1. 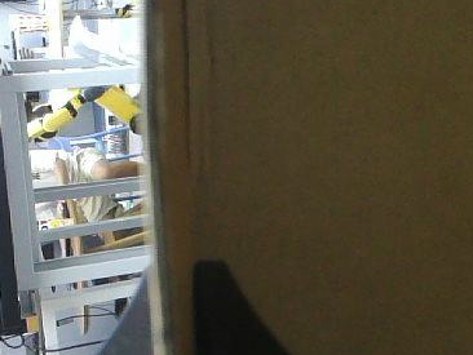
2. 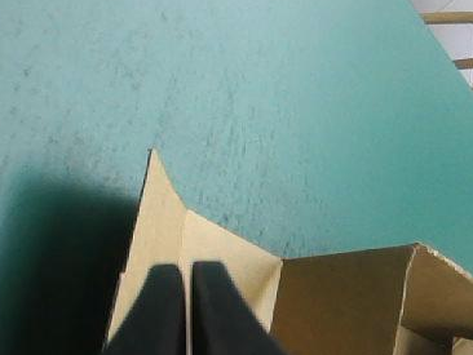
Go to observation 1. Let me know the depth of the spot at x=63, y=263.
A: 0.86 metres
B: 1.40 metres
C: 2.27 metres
C
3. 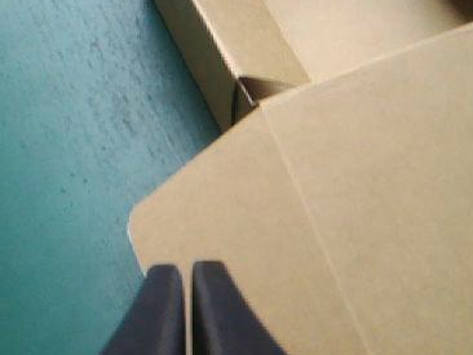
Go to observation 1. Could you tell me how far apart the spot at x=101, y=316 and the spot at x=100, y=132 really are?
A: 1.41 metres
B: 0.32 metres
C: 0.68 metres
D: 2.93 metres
A
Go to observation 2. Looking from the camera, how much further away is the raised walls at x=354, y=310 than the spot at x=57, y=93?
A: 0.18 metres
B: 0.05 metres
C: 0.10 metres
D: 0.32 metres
B
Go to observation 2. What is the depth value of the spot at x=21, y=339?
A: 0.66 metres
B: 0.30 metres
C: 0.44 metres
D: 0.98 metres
B
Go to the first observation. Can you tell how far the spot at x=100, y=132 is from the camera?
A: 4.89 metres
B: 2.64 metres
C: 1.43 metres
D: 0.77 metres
A
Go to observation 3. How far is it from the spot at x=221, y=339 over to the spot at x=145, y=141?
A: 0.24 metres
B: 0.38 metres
B
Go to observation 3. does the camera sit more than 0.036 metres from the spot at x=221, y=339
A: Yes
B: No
A
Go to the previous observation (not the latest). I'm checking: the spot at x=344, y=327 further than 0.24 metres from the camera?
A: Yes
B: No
A
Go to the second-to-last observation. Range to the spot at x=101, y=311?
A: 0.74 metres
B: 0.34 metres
B
